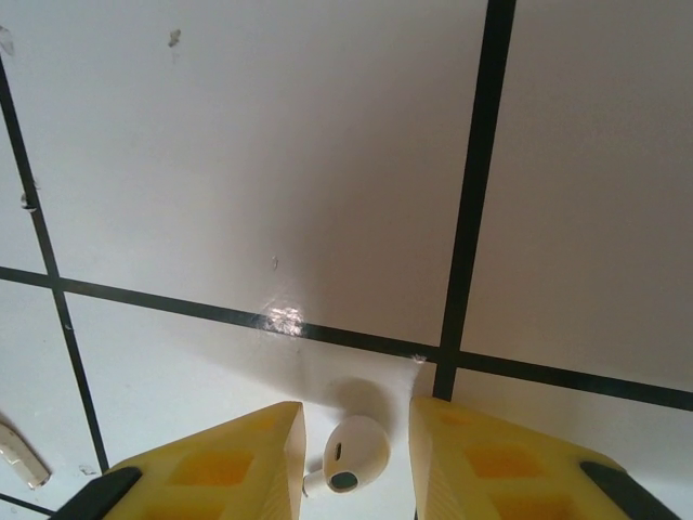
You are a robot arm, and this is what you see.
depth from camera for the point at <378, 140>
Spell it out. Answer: seven centimetres
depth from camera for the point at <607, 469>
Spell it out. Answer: six centimetres
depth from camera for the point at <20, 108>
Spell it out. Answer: nine centimetres
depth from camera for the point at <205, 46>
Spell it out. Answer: eight centimetres
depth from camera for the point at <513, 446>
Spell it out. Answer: seven centimetres
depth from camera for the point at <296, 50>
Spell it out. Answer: seven centimetres
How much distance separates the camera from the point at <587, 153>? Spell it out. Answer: seven centimetres
